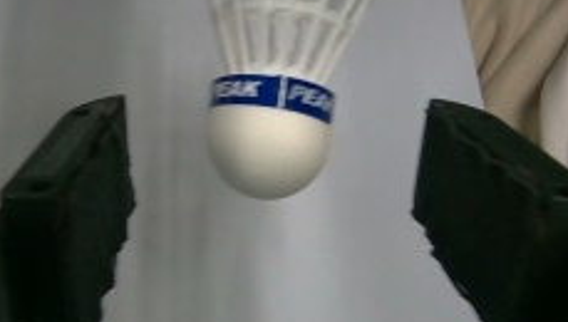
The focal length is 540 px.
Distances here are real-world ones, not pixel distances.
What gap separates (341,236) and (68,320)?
156mm

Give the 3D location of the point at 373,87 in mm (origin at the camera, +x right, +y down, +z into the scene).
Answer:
(38, -32, 239)

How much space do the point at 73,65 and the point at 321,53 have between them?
0.159 meters

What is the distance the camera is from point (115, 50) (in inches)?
9.30

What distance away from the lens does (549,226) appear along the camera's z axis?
75 mm

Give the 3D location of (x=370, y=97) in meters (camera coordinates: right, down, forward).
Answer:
(0.037, -0.028, 0.237)

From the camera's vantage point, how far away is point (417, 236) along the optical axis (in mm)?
222

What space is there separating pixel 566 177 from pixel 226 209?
155 mm

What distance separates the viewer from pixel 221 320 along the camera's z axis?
209 millimetres

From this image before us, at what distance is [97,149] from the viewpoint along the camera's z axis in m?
0.081

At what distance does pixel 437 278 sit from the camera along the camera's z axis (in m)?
0.218

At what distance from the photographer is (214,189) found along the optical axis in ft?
0.728

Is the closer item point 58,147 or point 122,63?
point 58,147

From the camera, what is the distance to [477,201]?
0.288 ft

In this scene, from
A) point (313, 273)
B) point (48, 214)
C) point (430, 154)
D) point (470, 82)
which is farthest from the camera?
point (470, 82)

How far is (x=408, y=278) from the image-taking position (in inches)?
8.56

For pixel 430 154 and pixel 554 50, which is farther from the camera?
pixel 554 50

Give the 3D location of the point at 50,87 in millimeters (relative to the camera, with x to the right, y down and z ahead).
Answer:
(-104, -33, 229)

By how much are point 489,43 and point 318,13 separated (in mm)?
234

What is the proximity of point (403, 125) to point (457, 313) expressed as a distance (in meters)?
0.077

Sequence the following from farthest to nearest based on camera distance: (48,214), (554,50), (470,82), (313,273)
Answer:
(554,50) → (470,82) → (313,273) → (48,214)

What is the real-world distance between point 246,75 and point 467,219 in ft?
0.165

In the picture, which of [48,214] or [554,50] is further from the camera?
[554,50]
